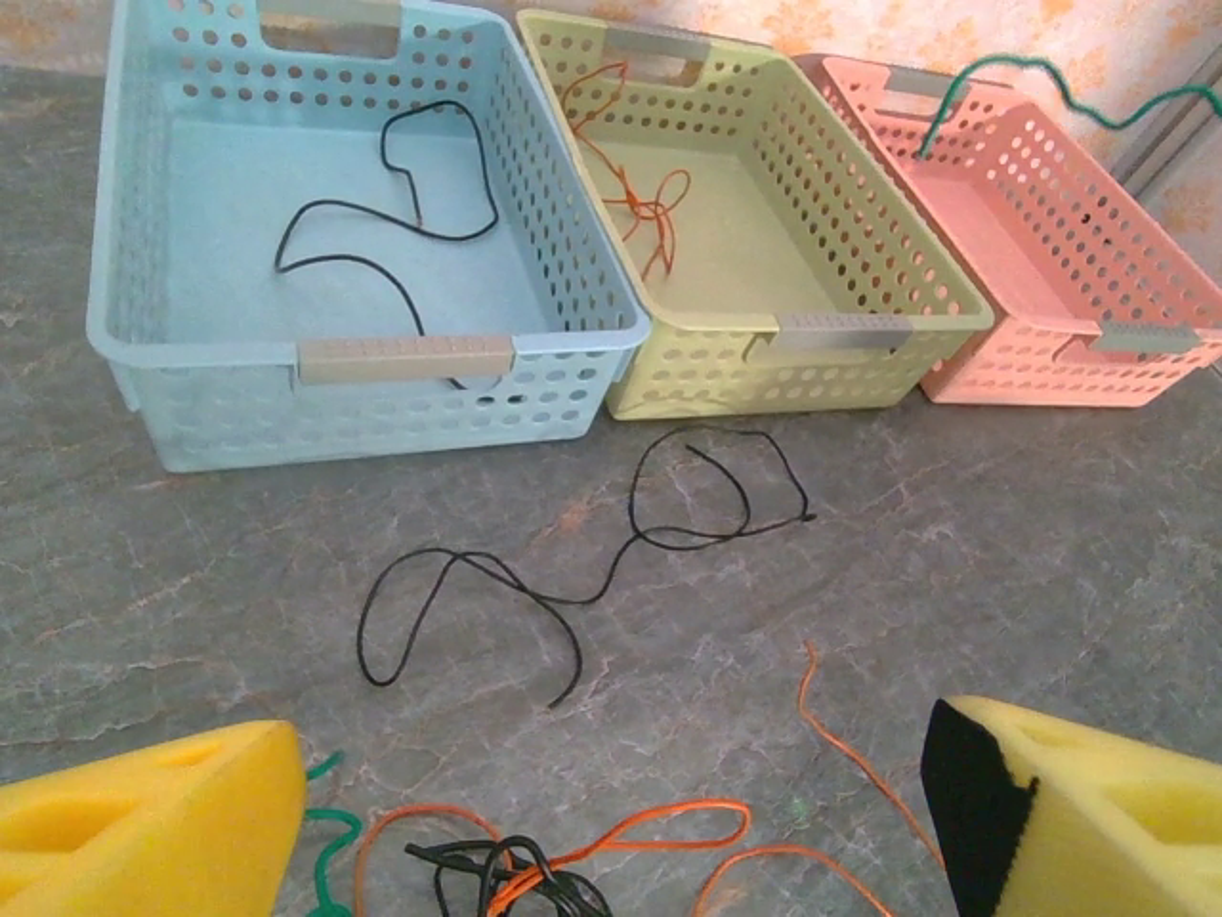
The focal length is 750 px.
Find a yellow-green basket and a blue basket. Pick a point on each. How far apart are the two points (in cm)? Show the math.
Yellow-green basket: pixel (841, 363), depth ≈ 39.6 cm
Blue basket: pixel (380, 402), depth ≈ 30.7 cm
Difference across the image ≈ 21.8 cm
Depth difference = 39.6 − 30.7 = 8.9 cm
Straight-line distance = √(difference across the image² + depth difference²) = √(21.8² + 8.9²) = 23.5 cm
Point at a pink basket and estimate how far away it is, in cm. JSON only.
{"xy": [1070, 363], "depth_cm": 45.9}
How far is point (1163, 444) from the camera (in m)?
0.518
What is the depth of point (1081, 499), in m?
0.459
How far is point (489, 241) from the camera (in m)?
0.455
